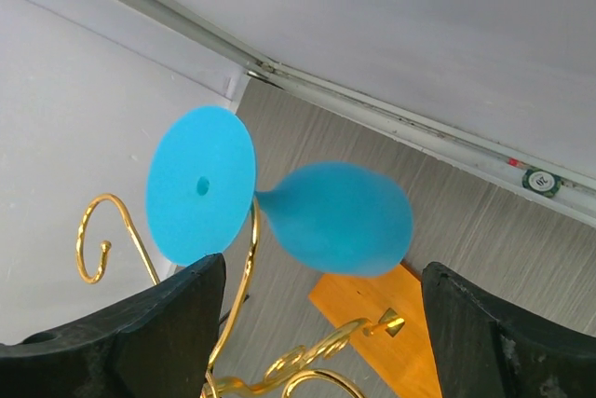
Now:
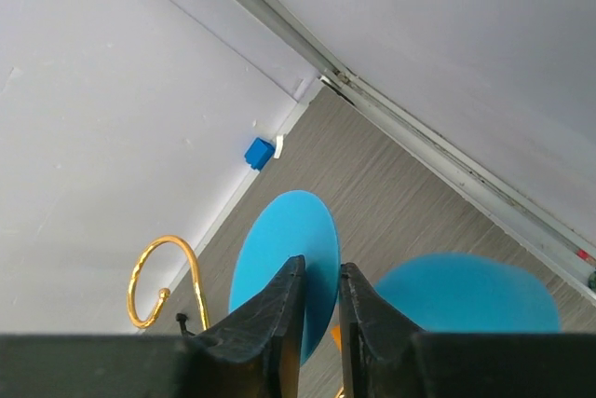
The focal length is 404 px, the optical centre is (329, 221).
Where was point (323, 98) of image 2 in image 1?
[252, 89]
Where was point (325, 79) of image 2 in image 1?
[252, 73]
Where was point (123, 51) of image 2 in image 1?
[47, 82]
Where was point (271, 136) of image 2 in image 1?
hidden
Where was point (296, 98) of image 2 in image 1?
[229, 97]
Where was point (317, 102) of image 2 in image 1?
[247, 95]
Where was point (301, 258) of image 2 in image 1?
moved
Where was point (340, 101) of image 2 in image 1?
[268, 88]
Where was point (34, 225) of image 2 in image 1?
[4, 268]
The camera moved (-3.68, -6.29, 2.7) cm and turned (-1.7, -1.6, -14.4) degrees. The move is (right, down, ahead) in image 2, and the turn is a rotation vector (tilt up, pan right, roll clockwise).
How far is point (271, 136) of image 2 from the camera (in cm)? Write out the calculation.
In image 1: hidden, so can't triangulate
Depth by eye: about 64.1 cm
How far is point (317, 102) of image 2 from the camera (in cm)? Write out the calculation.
In image 1: (247, 95)
Lens distortion: small
With the camera's turn undone = (247, 95) rotated by (1.7, 1.6, 14.4) degrees = (293, 67)
Shift in y = 67 - 102 = -35 px
Pixels from centre = 67 - 221 = -154 px
Depth = (focal length * move down - pixels from centre * move ahead) / shift = (404 * (-6.29) - (-154) * 2.7) / (-35) = (-2541.16 - (-415.8)) / (-35) = -2125.36 / (-35) = 60.7 cm
